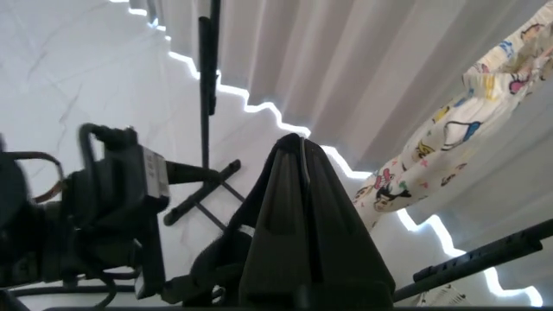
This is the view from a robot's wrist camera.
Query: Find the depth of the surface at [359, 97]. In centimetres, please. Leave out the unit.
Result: 130.3
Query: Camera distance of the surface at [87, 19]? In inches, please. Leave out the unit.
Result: 66.0
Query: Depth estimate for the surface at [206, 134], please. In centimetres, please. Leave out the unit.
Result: 90.0
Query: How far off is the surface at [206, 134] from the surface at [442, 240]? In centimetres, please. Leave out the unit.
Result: 109.2
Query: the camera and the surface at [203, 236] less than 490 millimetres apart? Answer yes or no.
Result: no
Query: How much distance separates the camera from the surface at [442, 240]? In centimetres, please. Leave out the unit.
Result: 120.2
